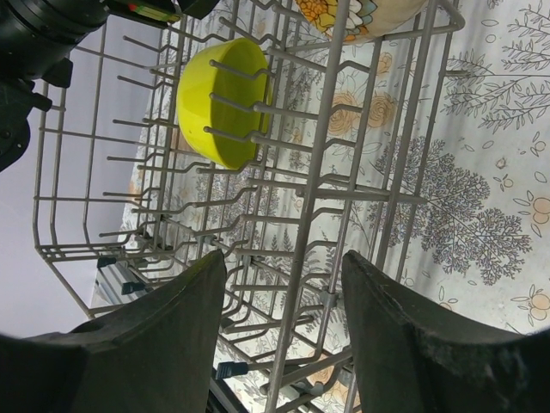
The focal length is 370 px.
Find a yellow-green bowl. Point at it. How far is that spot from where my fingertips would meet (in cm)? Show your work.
Where the fingertips would meet: pixel (282, 256), depth ≈ 14.9 cm
Yellow-green bowl: pixel (204, 112), depth ≈ 28.4 cm
Forward = object depth - fingertip depth = 28.4 - 14.9 = 13.5 cm
Right of the fingertips ≈ -6.1 cm
Down from the fingertips ≈ -9.4 cm
Straight-line distance = √(forward² + right² + down²) = √(13.5² + (-6.1)² + (-9.4)²) = 17.5 cm
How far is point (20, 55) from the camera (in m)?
0.242
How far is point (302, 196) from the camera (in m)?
0.343
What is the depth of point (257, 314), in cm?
40.8
